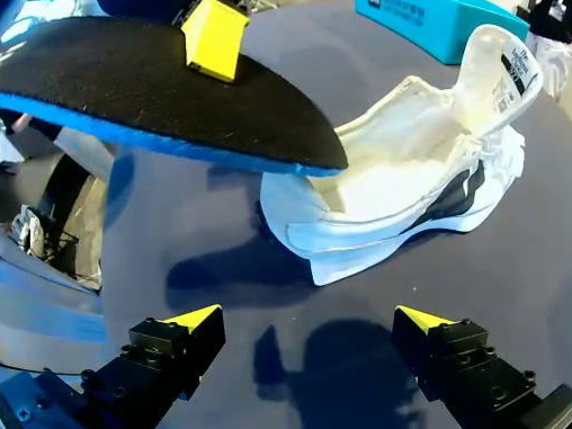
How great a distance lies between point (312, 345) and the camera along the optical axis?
0.174 meters

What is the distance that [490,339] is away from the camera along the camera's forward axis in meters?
0.132

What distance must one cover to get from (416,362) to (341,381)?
0.358ft

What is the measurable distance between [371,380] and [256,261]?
0.148 meters

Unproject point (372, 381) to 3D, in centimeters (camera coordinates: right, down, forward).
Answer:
(6.7, 13.7, 14.9)

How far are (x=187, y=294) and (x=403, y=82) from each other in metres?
0.261

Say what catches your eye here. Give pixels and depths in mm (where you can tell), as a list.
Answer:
- shoe (417,161)
- insole (148,87): 55 mm

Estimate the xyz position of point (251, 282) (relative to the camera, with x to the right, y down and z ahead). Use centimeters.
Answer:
(-3.2, 6.1, 20.9)

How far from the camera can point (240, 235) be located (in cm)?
23.2

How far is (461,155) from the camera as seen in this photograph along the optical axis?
10.4cm

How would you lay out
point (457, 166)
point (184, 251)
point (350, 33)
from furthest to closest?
1. point (350, 33)
2. point (184, 251)
3. point (457, 166)

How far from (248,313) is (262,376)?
59 millimetres

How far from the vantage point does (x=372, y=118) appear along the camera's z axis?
146mm

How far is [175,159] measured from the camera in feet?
1.006

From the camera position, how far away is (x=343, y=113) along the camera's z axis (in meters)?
0.277

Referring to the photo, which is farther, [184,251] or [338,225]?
[184,251]

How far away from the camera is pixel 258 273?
0.211 meters

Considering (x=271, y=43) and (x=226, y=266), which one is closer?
(x=226, y=266)
